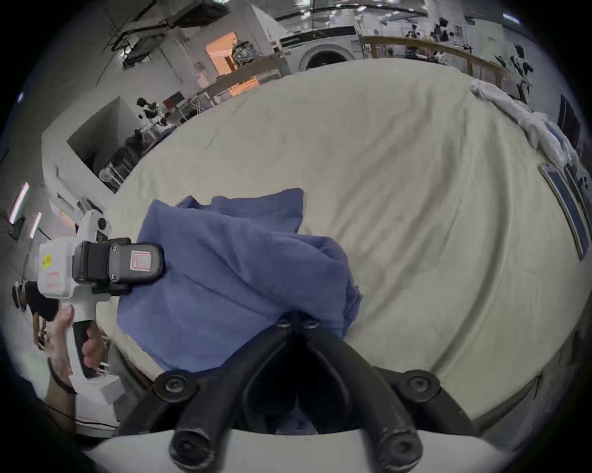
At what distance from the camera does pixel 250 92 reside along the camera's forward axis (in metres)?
0.58

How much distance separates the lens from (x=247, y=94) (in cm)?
57.9

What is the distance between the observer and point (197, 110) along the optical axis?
11.143 feet

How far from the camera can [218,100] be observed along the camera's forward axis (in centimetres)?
135.3
